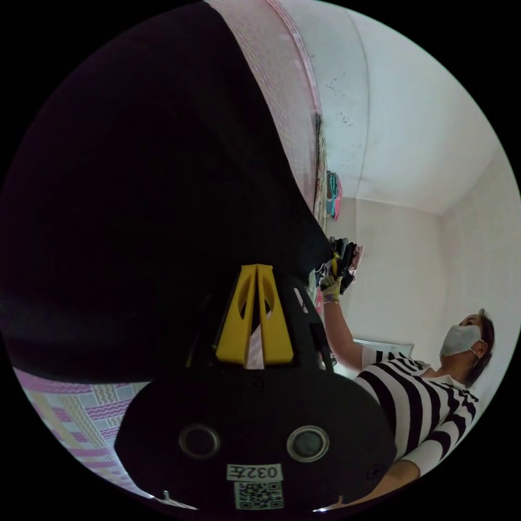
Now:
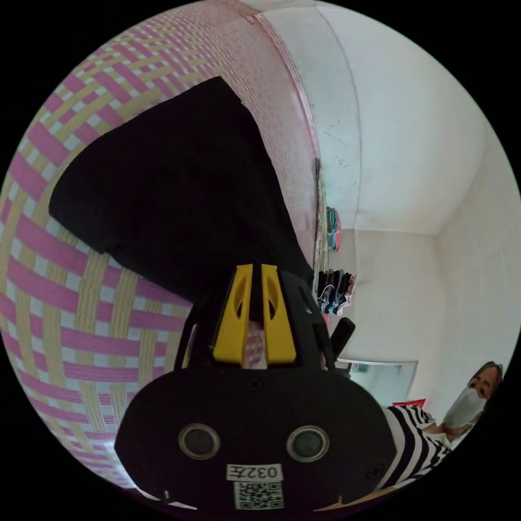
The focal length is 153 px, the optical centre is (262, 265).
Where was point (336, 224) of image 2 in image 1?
[337, 190]
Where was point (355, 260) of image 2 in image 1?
[355, 231]
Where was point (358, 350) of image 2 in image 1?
[357, 327]
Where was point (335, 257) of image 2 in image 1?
[334, 226]
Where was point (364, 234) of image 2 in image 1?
[367, 204]
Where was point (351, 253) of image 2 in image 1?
[351, 223]
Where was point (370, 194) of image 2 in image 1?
[377, 160]
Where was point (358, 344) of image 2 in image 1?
[358, 321]
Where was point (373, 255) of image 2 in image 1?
[375, 228]
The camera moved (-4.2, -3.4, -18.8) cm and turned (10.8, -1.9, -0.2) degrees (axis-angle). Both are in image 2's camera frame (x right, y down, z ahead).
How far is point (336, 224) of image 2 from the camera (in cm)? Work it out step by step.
In image 1: (337, 190)
Lens distortion: too large to triangulate
Estimated depth: about 185.0 cm
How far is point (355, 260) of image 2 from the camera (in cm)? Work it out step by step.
In image 1: (355, 231)
Lens distortion: too large to triangulate
Estimated depth: about 208.5 cm
